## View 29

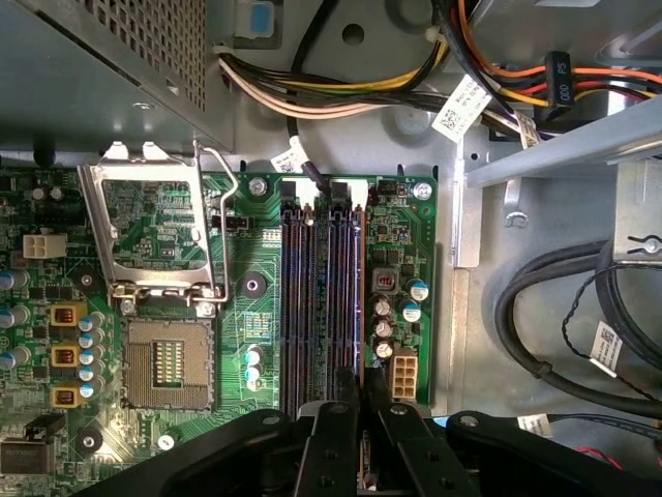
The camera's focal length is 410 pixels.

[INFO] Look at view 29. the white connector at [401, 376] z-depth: 17.3cm
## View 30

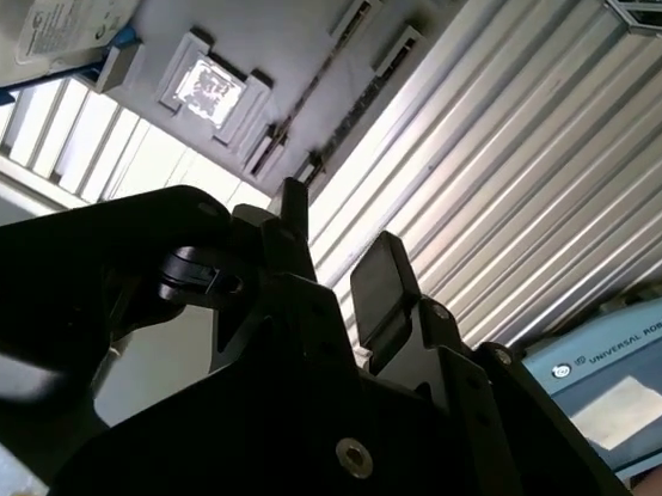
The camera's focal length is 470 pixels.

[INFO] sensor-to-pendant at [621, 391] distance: 43.4cm
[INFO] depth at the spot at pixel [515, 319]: 44.1cm
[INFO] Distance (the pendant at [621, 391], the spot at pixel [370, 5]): 39.7cm
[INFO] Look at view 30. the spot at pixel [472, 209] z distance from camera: 38.5cm
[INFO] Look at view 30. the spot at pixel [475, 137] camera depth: 35.6cm
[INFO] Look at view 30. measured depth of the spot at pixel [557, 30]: 32.0cm
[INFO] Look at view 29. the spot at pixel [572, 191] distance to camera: 19.2cm
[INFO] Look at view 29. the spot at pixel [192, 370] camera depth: 18.3cm
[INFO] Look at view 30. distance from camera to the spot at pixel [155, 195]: 9.9cm
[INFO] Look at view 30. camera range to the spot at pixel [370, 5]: 28.7cm
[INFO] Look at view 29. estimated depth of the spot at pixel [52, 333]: 18.3cm
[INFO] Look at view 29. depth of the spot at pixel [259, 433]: 9.7cm
